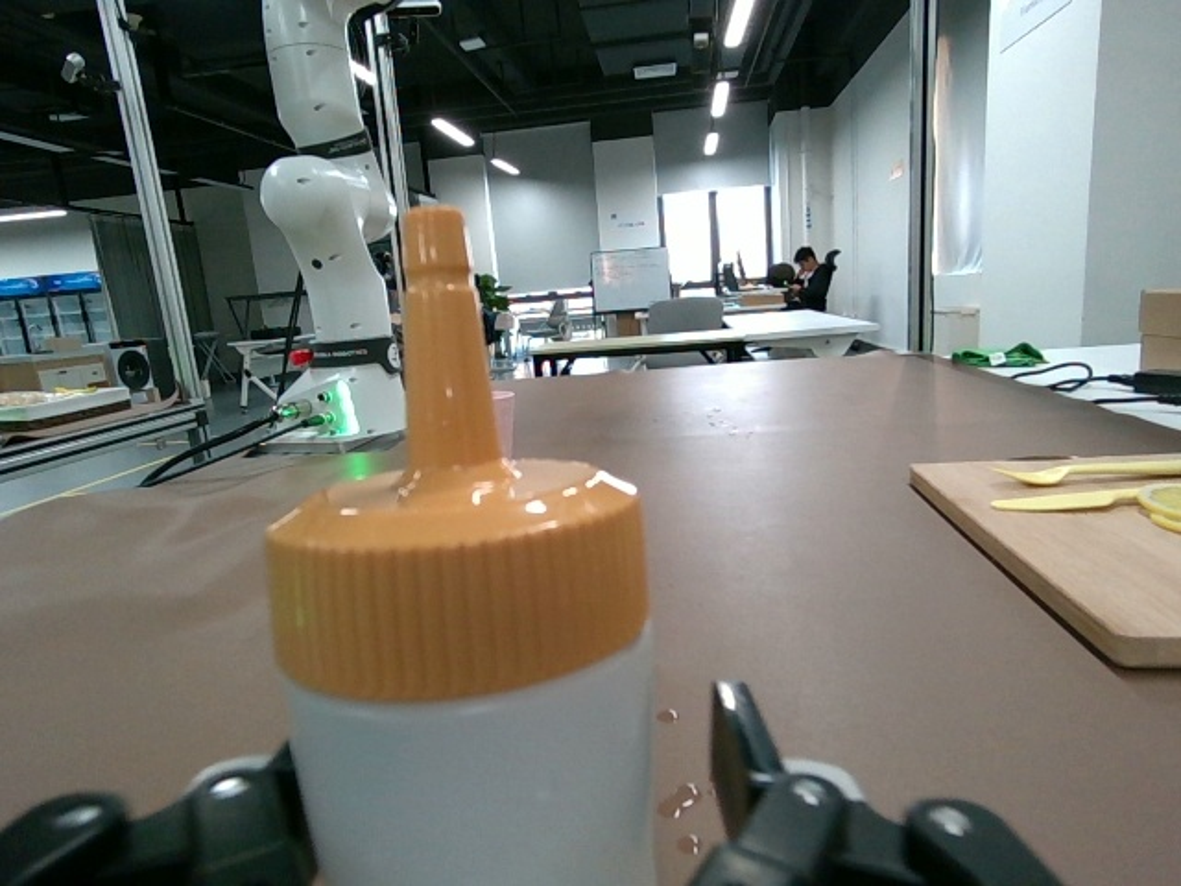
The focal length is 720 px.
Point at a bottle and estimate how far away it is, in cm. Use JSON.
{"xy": [473, 702], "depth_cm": 9.1}
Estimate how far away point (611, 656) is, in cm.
9.8
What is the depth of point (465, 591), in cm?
8.9
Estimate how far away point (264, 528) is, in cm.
65.2
